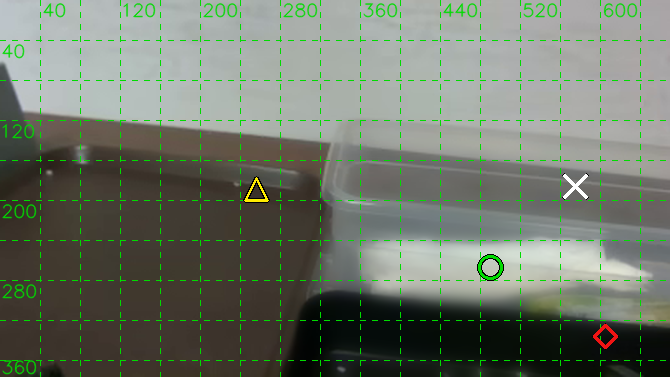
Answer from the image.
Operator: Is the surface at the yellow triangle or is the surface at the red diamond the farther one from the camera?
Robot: The surface at the yellow triangle
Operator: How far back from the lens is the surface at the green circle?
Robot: 38.9 centimetres
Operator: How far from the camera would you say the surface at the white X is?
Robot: 42.6 centimetres
